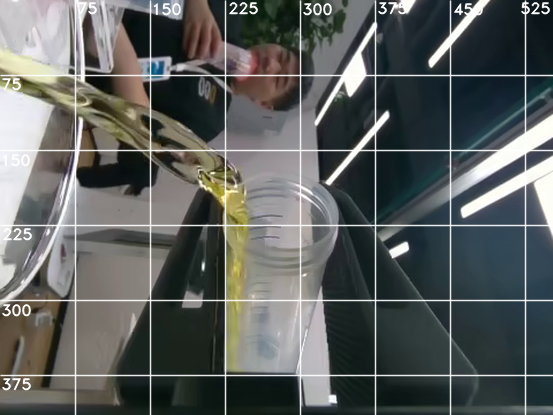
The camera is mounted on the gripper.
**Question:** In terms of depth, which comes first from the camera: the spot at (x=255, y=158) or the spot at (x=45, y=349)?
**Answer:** The spot at (x=45, y=349).

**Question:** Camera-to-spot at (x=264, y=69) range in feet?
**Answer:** 3.7 ft.

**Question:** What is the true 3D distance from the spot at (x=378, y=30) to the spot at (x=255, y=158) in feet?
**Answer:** 9.8 ft.

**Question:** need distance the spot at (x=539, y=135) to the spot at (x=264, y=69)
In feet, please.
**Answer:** 7.8 ft.

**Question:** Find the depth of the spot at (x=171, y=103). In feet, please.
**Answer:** 3.3 ft.

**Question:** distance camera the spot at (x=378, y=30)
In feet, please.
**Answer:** 16.8 ft.

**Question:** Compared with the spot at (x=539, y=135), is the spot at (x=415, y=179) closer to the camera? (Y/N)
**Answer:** N.

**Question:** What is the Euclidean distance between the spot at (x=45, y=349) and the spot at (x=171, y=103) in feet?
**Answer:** 8.0 ft.

